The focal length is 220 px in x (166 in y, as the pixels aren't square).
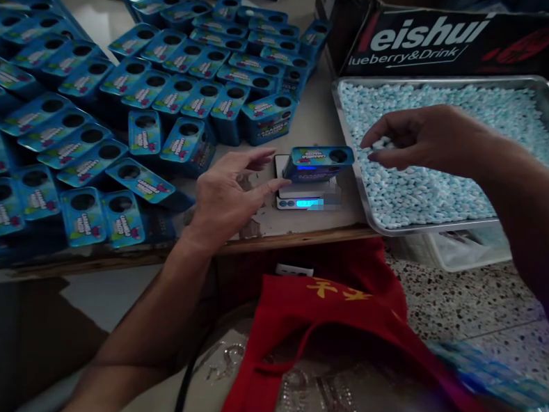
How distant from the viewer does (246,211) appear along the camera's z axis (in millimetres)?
239

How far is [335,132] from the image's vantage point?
0.410 meters

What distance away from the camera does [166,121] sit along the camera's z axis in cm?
29.8

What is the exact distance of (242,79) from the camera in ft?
0.996

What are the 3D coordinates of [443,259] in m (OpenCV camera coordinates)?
(0.647, 0.269, 0.837)

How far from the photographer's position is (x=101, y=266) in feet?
1.058

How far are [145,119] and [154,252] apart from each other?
0.244 meters

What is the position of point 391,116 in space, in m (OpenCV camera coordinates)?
(0.115, -0.116, 0.202)

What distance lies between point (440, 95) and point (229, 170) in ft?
1.665

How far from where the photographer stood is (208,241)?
0.774 ft

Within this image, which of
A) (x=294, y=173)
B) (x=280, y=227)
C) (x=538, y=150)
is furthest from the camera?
(x=538, y=150)

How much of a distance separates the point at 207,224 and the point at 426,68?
53.7cm

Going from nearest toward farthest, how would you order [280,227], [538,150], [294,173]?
[294,173], [280,227], [538,150]

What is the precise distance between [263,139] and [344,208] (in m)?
0.206

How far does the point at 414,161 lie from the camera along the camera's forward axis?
194 millimetres

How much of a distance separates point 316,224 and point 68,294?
0.696 m

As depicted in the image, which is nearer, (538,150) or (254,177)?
(254,177)

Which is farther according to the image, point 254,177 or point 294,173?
point 254,177

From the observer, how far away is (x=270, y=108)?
0.298 meters

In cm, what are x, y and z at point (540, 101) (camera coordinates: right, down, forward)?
(58.6, -30.5, 43.2)

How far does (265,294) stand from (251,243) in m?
0.094

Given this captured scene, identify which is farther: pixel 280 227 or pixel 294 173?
pixel 280 227

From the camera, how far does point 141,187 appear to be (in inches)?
10.48
